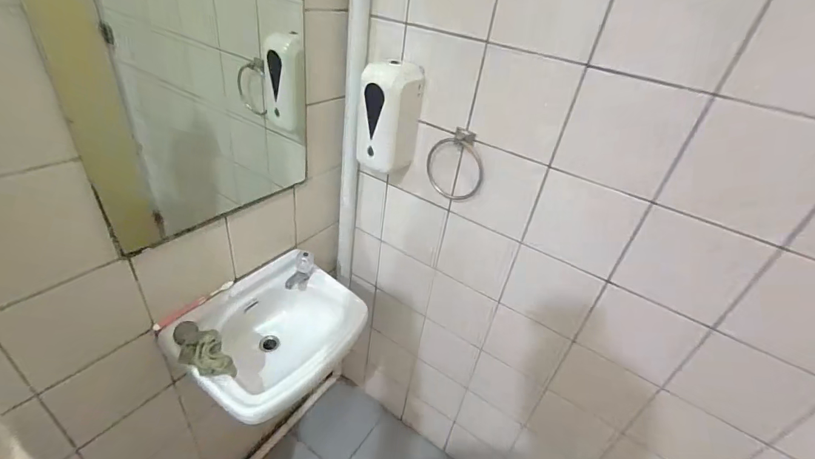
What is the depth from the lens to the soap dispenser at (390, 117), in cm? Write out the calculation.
Edge pixels: (394, 60), (385, 174)
Physical size parallel to the image plane ≈ 27.3 cm
Size in the image = sqrt((394 - 385)^2 + (174 - 60)^2) = 114 px
Focal length ≈ 380 px
Depth = focal length * physical size / size in the image = 380 * 27.3 / 114 = 91.0 cm
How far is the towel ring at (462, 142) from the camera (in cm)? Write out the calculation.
Edge pixels: (456, 127), (456, 201)
Physical size parallel to the image plane ≈ 17.5 cm
Size in the image = 201 - 127 = 74 px
Depth = focal length * physical size / size in the image = 380 * 17.5 / 74 = 89.9 cm
